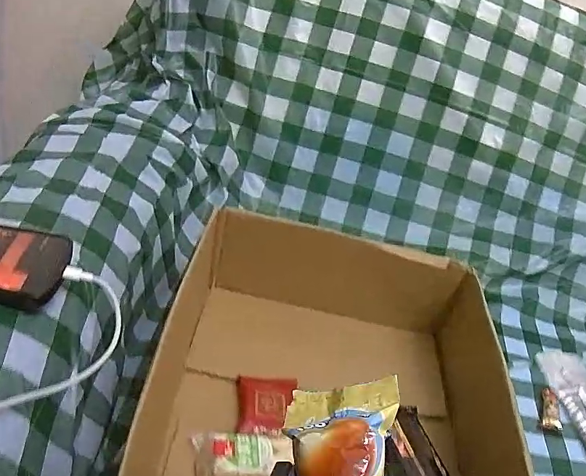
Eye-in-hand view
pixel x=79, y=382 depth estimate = 13.8 in.
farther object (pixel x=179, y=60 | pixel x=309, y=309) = Pixel x=179, y=60.
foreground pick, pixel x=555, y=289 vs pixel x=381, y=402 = Pixel x=381, y=402.
